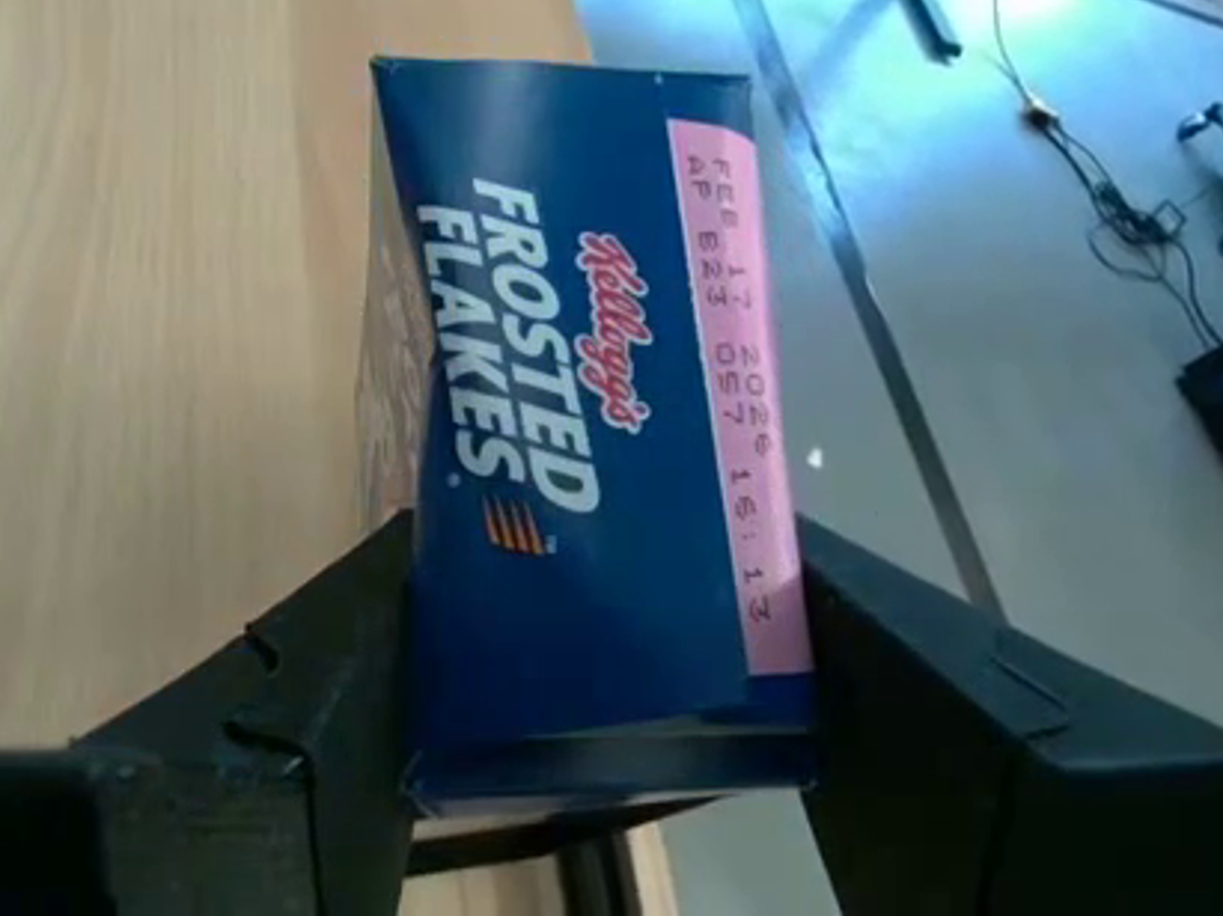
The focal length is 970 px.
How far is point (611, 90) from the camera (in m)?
0.099
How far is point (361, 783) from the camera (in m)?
0.072
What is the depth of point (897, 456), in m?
1.838
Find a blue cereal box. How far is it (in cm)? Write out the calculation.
Pixel: (566, 376)
Endpoints: (537, 66), (607, 797)
Size in pixels = √((607 − 537)² + (797 − 66)²) = 734 px
Real size ≈ 7.0 cm
Depth = focal length × real size / size in pixels = 970 × 7.0 / 734 = 9.3 cm
